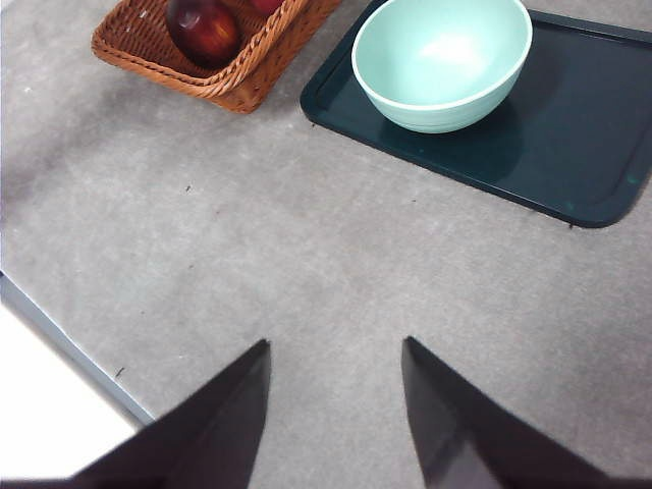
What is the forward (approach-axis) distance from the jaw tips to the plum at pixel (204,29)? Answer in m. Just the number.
0.344

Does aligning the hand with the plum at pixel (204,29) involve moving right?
No.

